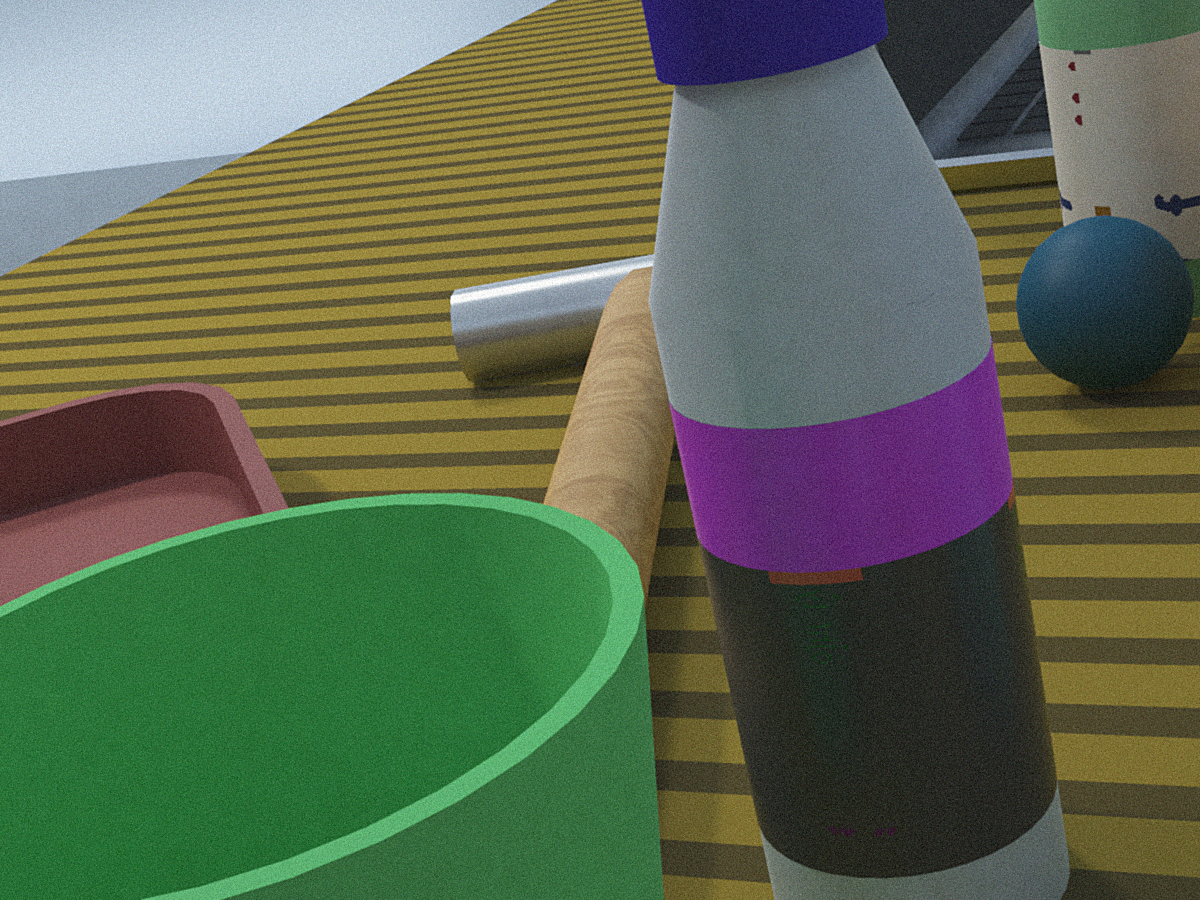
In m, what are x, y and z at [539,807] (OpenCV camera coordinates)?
(-0.005, 0.031, 0.171)

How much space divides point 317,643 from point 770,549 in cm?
6.1

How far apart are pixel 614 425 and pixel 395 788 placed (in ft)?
0.671

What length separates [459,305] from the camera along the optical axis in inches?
22.04

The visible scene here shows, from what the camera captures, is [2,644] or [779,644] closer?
[2,644]

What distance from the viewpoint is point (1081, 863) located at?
0.294m

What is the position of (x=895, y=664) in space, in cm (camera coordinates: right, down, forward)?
(3.9, 2.8, 26.2)

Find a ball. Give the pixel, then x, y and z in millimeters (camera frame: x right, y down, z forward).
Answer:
(1105, 302), at (112, -33, 442)

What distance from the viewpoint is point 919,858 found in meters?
0.272

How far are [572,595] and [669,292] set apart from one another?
0.188 feet

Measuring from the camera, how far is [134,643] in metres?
0.233

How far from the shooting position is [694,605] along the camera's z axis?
40.3cm

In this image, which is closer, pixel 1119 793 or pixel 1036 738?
pixel 1036 738

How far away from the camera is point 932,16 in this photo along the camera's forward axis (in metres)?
0.705

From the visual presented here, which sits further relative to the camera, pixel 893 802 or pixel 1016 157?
pixel 1016 157

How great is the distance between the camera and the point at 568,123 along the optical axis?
0.903m

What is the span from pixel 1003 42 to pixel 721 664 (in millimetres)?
466

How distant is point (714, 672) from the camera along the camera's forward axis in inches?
14.74
